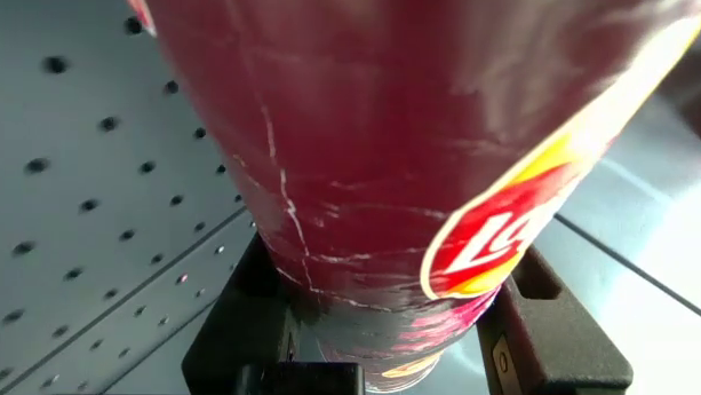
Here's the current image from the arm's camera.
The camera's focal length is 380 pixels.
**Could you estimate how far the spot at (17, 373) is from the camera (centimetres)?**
Approximately 17.1 centimetres

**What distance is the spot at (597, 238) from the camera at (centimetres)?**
Approximately 25.5 centimetres

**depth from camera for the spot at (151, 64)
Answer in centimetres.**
Approximately 14.0 centimetres

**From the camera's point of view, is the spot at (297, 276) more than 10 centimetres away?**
No

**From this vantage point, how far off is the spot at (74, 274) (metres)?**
Approximately 0.166 metres

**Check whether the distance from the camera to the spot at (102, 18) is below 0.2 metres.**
Yes

